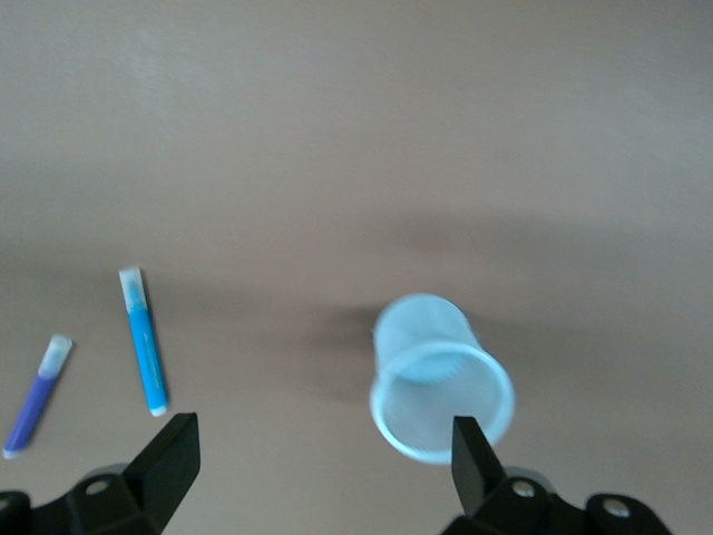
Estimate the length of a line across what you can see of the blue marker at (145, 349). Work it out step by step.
True span ≈ 13.6 cm
Edge pixels: (128, 267), (159, 415)
Apparent span = √((159 − 128)² + (415 − 267)²) = 151 px
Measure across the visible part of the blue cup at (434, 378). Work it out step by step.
True span ≈ 8.4 cm
Edge pixels: (376, 422), (479, 346)
Apparent span = √((479 − 376)² + (422 − 346)²) = 128 px
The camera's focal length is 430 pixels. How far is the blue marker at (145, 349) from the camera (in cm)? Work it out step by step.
Distance from the camera = focal length × true span / apparent span = 430 × 13.6 / 151 = 38.7 cm
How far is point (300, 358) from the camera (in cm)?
37.8
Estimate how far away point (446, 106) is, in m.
0.321
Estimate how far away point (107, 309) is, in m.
0.366
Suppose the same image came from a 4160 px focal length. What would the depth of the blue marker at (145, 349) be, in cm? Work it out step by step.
Distance from the camera = focal length × true span / apparent span = 4160 × 13.6 / 151 = 374.7 cm
